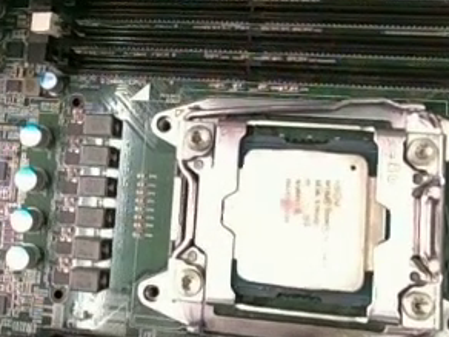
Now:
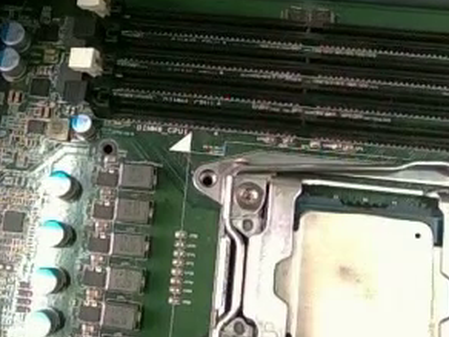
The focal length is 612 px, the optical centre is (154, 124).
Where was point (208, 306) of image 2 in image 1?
[166, 238]
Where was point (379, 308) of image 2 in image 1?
[316, 235]
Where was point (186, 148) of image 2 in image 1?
[145, 97]
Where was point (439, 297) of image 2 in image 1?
[373, 223]
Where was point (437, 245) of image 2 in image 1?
[372, 175]
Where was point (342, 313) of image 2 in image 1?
[283, 240]
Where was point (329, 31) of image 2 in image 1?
out of view
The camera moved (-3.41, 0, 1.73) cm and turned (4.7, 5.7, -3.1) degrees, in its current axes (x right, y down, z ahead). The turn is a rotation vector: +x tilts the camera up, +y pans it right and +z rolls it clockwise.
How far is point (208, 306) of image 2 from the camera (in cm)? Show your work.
Match in image 1: (166, 238)
Lens distortion: small
Corrected for the turn = (166, 238) rotated by (-4.7, -5.7, 3.1) degrees = (97, 290)
Shift in x = 97 - 208 = -111 px
Pixels from centre = 97 - 154 = -57 px
Depth = (focal length * move right - pixels from centre * move ahead) / shift = (612 * (-3.41) - (-57) * 1.73) / (-111) = (-2086.92 - (-98.61)) / (-111) = -1988.31 / (-111) = 17.9 cm
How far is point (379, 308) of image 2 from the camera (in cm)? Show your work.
Match in image 1: (316, 235)
Lens distortion: small
Corrected for the turn = (316, 235) rotated by (-4.7, -5.7, 3.1) degrees = (247, 292)
Shift in x = 247 - 379 = -132 px
Pixels from centre = 247 - 154 = 93 px
Depth = (focal length * move right - pixels from centre * move ahead) / shift = (612 * (-3.41) - 93 * 1.73) / (-132) = (-2086.92 - 160.89) / (-132) = -2247.81 / (-132) = 17.0 cm
